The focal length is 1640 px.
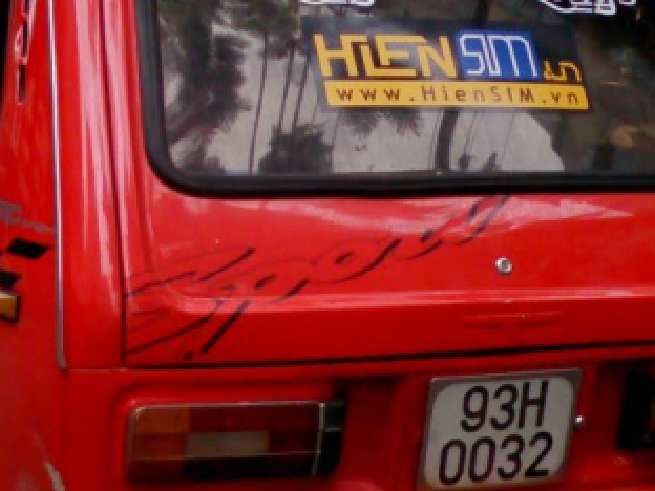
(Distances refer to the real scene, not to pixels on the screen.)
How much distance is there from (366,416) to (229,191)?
463 millimetres

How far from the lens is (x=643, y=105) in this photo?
335 centimetres

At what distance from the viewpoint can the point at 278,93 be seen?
3033 millimetres

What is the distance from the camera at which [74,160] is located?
9.33 ft

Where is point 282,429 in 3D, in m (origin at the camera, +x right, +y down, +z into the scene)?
(-0.08, 0.31, 2.80)

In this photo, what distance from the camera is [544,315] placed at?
9.74 ft

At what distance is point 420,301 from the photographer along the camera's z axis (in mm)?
2879

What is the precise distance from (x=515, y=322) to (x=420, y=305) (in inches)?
7.5

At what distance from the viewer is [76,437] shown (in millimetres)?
2737

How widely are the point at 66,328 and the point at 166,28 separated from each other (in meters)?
0.62

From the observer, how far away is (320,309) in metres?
2.81

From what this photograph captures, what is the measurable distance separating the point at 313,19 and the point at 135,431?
0.88 m

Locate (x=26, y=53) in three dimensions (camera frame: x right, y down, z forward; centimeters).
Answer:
(-56, -36, 303)

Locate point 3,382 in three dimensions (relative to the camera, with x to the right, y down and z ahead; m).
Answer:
(-0.58, 0.25, 2.93)

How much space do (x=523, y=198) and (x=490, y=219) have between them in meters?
0.10

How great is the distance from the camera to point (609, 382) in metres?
3.09

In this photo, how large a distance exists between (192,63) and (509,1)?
0.69 meters

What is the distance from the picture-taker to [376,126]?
3070 millimetres
